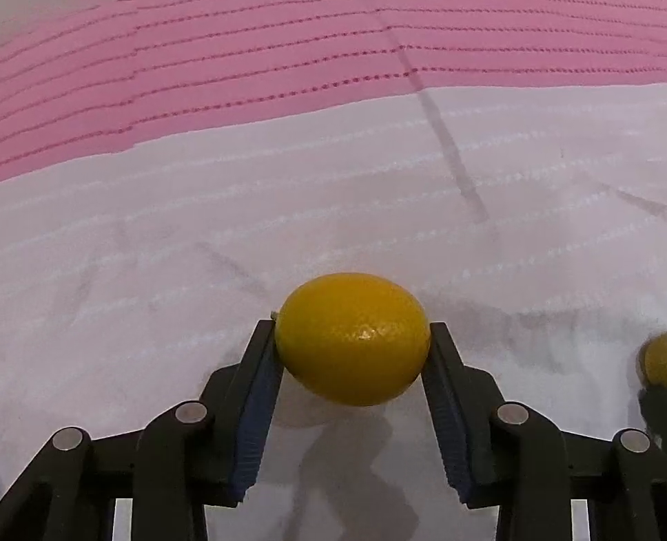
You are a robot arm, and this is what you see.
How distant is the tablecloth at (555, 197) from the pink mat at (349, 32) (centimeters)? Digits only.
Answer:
14.3
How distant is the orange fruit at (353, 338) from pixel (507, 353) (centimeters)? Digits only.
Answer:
7.7
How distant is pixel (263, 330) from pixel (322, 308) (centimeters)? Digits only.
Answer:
1.9
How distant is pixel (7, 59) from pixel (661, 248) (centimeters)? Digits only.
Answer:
41.9
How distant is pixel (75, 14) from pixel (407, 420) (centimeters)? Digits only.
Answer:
31.3
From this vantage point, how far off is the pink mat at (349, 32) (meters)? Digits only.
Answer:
0.211
